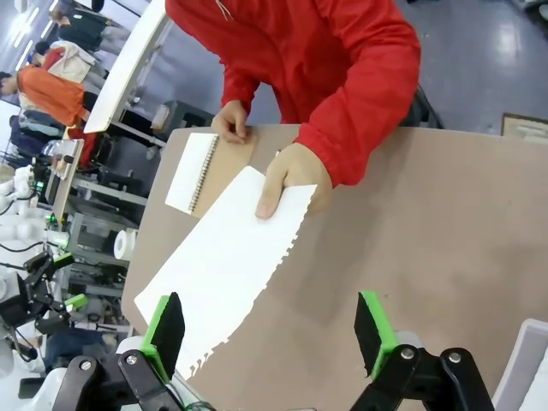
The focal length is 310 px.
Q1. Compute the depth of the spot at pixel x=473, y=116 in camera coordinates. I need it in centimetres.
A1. 114.5 centimetres.

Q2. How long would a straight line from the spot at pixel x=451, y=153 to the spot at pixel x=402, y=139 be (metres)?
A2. 0.082 metres.

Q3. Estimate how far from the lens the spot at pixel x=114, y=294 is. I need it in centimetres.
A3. 233.4 centimetres.

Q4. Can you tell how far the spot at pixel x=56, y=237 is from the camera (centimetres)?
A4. 200.5 centimetres.

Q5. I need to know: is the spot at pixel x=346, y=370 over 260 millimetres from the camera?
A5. Yes.

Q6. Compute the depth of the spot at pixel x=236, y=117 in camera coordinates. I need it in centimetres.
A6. 65.3 centimetres.

